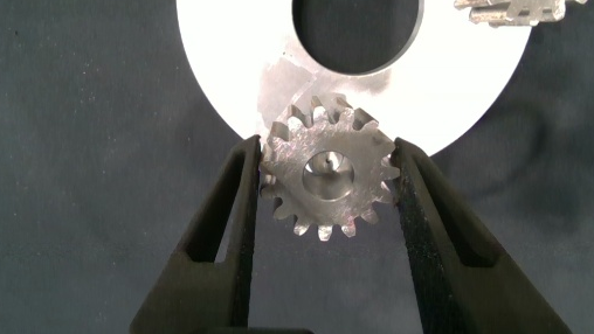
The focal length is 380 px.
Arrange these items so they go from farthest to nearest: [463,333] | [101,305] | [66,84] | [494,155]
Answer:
[101,305]
[494,155]
[66,84]
[463,333]

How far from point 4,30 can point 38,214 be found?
0.273 feet

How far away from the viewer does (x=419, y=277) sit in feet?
0.31

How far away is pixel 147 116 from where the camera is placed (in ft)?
0.54

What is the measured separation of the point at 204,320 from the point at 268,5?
11.8 centimetres

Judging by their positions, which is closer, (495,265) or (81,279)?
(495,265)

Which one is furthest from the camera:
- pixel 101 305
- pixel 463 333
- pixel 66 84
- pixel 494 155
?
pixel 101 305

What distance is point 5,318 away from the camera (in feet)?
0.66

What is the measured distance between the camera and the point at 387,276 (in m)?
0.20

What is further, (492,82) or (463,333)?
(492,82)

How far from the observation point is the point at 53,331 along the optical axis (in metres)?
0.20

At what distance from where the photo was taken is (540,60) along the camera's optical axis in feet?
0.54

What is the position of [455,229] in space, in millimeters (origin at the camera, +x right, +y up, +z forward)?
(38, -15, 91)

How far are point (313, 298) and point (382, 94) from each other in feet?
0.37

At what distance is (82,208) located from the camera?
0.18 m

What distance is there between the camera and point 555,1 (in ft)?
0.38

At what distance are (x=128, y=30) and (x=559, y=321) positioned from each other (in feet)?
0.54

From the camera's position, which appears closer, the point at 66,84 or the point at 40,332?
the point at 66,84

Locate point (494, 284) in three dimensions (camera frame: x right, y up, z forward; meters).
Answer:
(0.038, -0.023, 0.074)

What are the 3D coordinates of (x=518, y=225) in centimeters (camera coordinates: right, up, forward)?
(11.3, -3.0, 19.4)

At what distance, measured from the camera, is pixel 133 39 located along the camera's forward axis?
0.15 meters

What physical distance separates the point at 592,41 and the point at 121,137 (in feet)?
0.69

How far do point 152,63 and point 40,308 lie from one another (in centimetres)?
14.7
